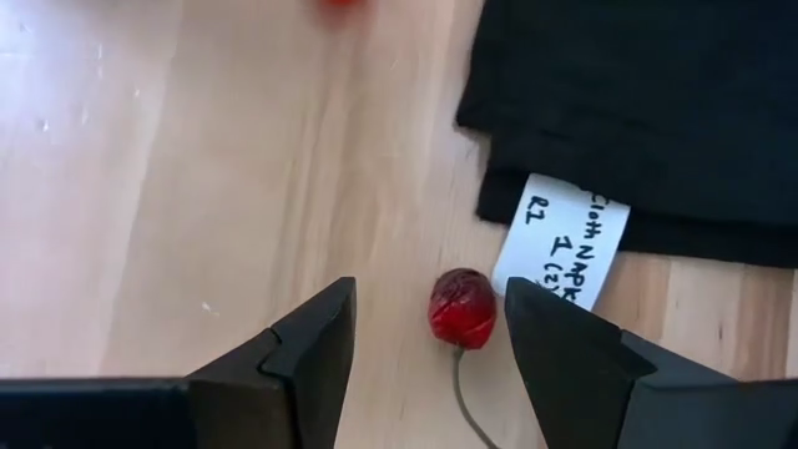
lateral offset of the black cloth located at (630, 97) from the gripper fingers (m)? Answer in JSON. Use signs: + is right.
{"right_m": 0.066}
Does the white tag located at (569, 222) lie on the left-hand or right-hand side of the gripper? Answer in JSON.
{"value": "right"}
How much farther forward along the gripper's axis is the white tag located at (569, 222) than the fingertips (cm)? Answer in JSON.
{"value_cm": 2.9}
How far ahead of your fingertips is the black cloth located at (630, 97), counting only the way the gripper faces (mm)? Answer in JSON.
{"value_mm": 45}
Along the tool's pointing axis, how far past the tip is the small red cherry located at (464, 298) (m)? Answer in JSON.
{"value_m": 0.009}
